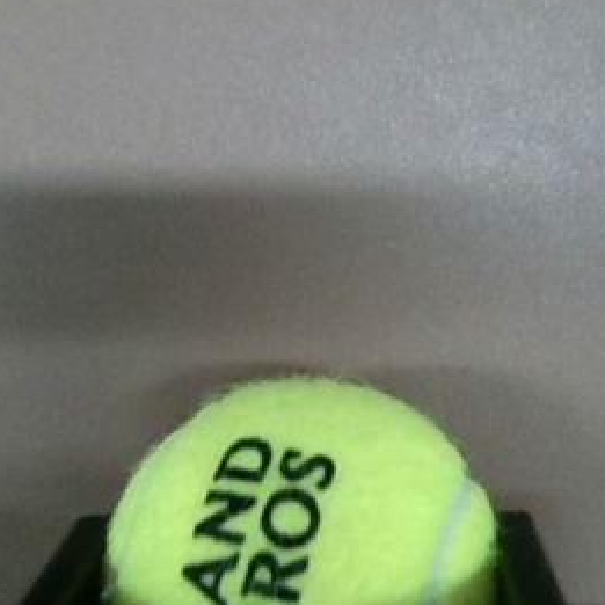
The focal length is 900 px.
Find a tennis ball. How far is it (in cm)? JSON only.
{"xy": [300, 541], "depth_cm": 12.1}
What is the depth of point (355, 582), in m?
0.119
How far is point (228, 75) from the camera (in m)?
0.172
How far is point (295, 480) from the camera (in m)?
0.125
